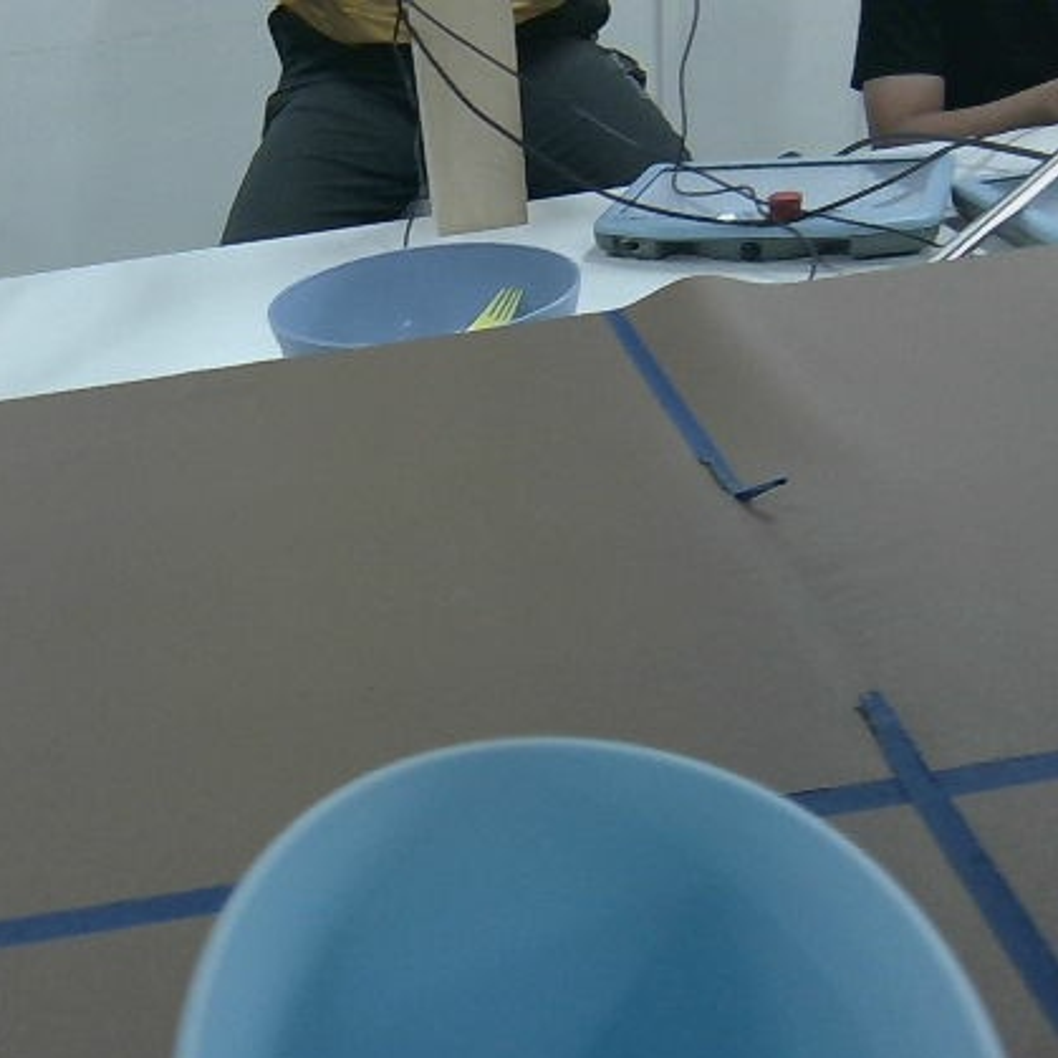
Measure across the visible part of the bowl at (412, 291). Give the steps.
Real size ≈ 19.7 cm
Edge pixels: (268, 316), (577, 268)
Size in pixels = √((577 - 268)² + (316 - 268)²) = 313 px
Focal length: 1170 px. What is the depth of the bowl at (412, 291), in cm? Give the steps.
Depth = focal length × real size / size in pixels = 1170 × 19.7 / 313 = 73.6 cm
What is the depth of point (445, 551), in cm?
44.5
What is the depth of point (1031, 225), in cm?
91.0
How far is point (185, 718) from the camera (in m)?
0.375
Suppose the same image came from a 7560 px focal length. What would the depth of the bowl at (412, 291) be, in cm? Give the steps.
Depth = focal length × real size / size in pixels = 7560 × 19.7 / 313 = 475.8 cm
